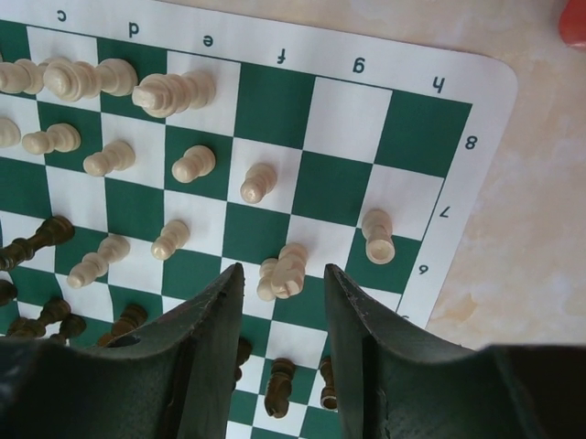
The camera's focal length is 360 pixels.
depth reading for pixel 197,165 = 178mm
camera-to-pixel 501,26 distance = 154mm
estimated depth of pixel 433,309 = 217mm
distance between pixel 433,309 and pixel 250,91 = 164mm
farther from camera (pixel 144,91 vs pixel 327,88) = pixel 327,88
